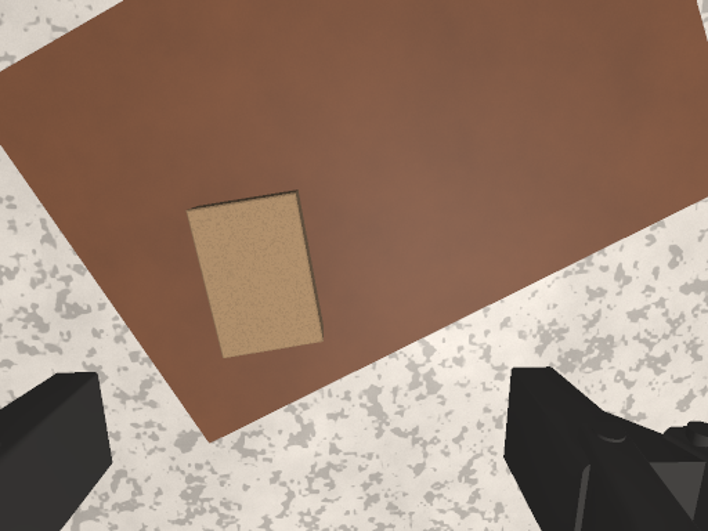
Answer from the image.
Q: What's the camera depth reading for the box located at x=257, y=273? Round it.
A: 22 cm
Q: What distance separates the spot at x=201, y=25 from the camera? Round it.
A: 21 cm
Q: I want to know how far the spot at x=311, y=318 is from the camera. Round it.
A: 22 cm
